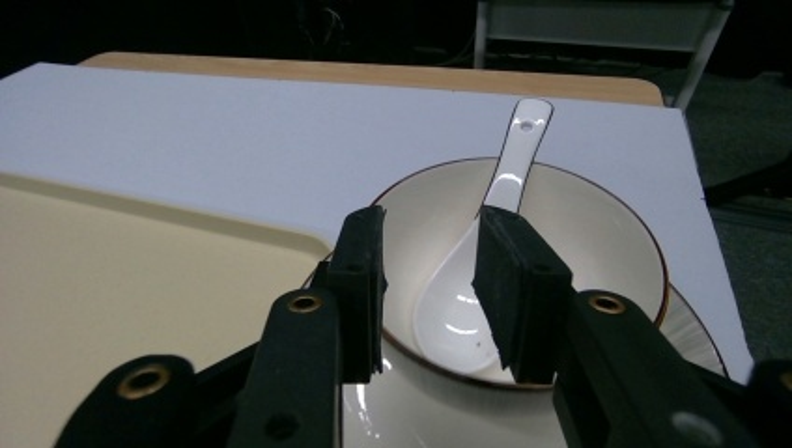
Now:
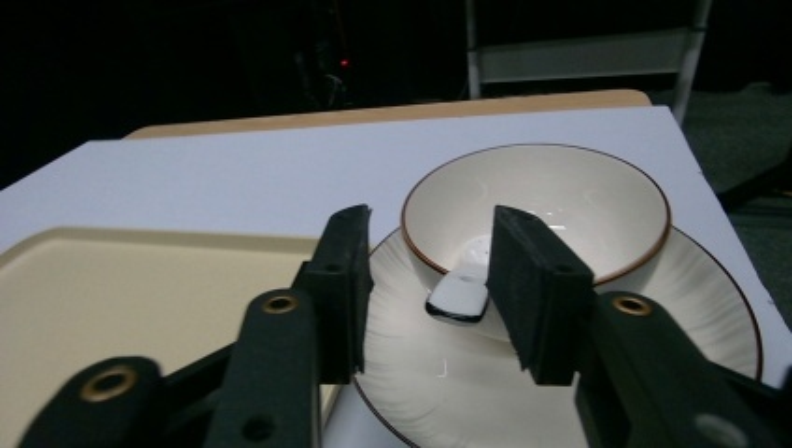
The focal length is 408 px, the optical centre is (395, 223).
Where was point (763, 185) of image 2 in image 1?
[754, 184]
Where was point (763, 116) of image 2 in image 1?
[769, 109]
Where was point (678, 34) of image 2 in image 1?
[704, 9]
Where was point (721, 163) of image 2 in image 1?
[718, 154]
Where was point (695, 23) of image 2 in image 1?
[722, 1]
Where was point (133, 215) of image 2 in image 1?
[81, 165]
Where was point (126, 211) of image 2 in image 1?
[73, 159]
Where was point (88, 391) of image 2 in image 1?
on the gripper
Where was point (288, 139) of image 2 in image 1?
[264, 92]
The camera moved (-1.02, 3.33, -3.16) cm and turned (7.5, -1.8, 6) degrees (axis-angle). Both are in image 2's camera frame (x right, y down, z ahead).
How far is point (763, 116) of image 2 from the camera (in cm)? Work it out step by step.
Same point in image 1: (769, 109)
Lens distortion: small
Without the rotation = (769, 109) rotated by (-7.5, 1.8, -6) degrees = (769, 124)
Parallax in y = 124 - 116 = 8 px, too small to triangulate
Depth by eye ≈ 145.6 cm
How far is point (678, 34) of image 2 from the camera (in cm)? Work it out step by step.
Same point in image 1: (704, 9)
Lens distortion: small
Without the rotation = (704, 9) rotated by (-7.5, 1.8, -6) degrees = (684, 39)
Parallax in x = 684 - 678 = 6 px, too small to triangulate
Depth by eye ≈ 134.1 cm
